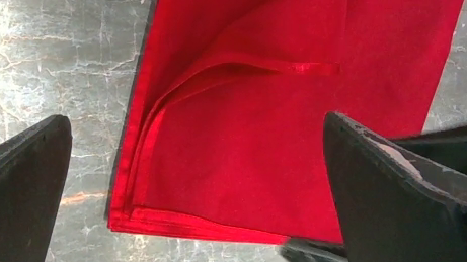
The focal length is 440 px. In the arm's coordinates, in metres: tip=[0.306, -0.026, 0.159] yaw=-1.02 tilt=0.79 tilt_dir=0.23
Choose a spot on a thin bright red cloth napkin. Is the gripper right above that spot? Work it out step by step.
Thin bright red cloth napkin: at (302, 30)
Where the gripper would land: (129, 68)
Gap right in the picture ≈ 0.127 m
Gap up in the picture ≈ 0.023 m
Picture right, in the arm's axes = (cos(yaw), sin(yaw)) = (cos(-1.02), sin(-1.02)) = (0.523, -0.852)
Picture up, in the arm's axes = (-sin(yaw), cos(yaw)) = (0.852, 0.523)
Move = gap right × picture right + gap up × picture up = 0.127 × (0.523, -0.852) + 0.023 × (0.852, 0.523) = (0.086, -0.096) m
Target = tip + move = (0.306, -0.026) + (0.086, -0.096) = (0.392, -0.122) m
Distance to move = √(0.086² + (-0.096)²) = 0.129 m
Lined up (within 0.02 m)? 0.129 ≥ 0.02, so no
